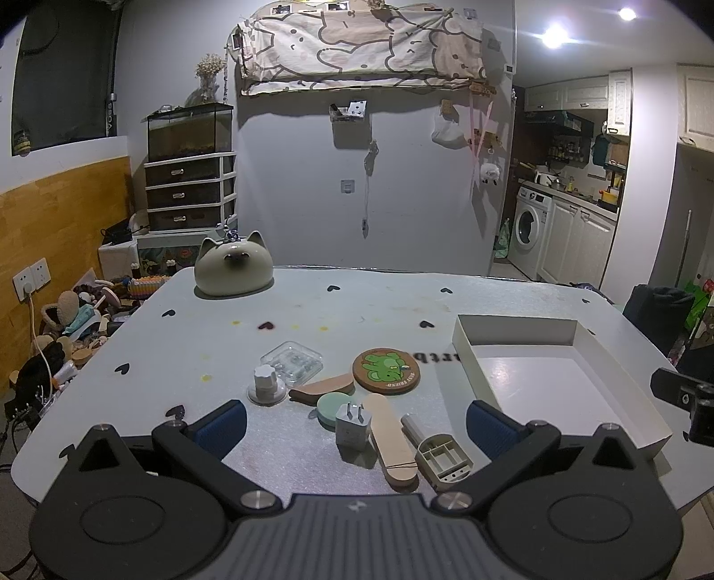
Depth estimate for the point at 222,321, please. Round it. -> Depth: 0.58 m.
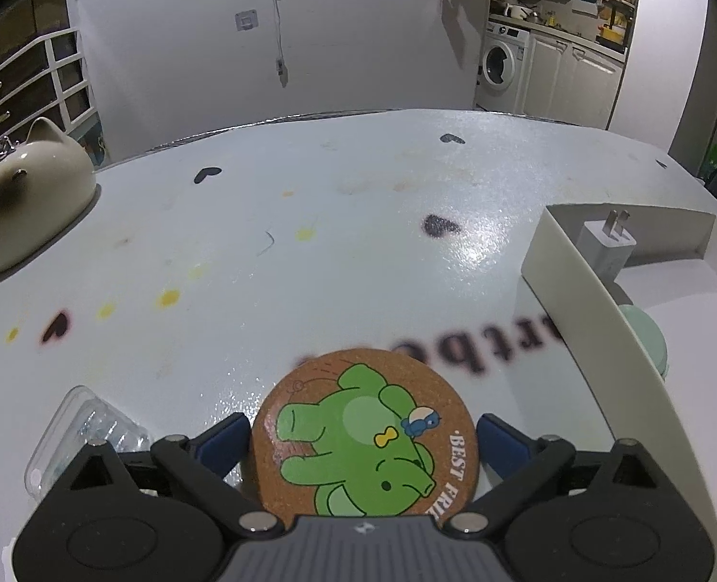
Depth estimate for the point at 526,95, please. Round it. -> Depth: 2.08 m.
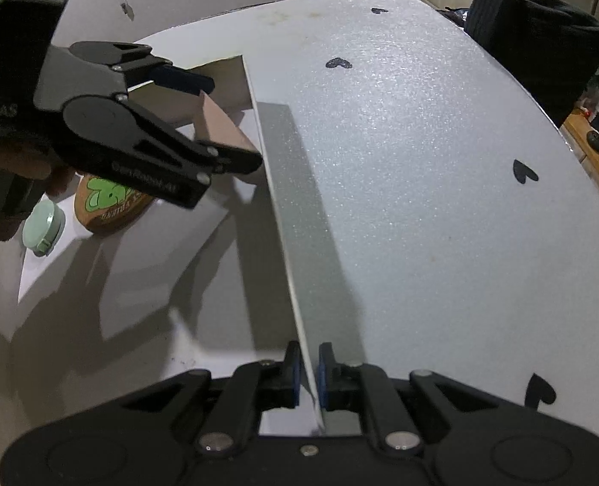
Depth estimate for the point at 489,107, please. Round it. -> Depth: 0.25 m.
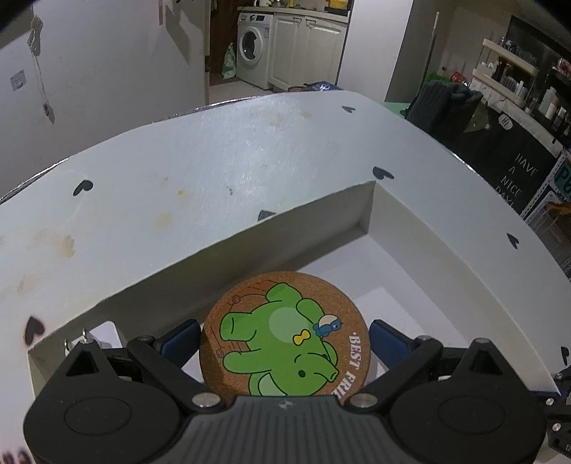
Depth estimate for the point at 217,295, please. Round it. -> Depth: 0.17 m.
